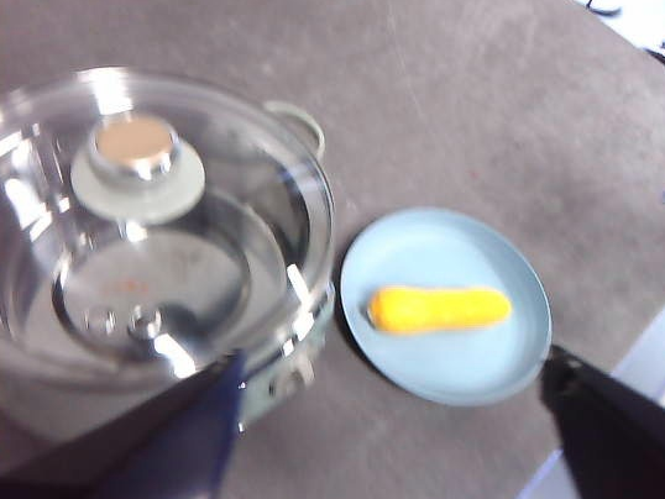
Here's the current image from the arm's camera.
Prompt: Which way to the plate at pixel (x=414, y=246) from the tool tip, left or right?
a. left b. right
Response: b

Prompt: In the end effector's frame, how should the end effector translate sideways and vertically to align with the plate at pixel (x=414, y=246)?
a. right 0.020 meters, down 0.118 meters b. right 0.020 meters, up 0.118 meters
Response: a

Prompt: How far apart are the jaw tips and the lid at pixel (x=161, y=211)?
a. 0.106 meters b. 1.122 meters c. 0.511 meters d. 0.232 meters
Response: d

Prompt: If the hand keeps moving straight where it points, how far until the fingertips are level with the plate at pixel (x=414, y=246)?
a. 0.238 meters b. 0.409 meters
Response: b

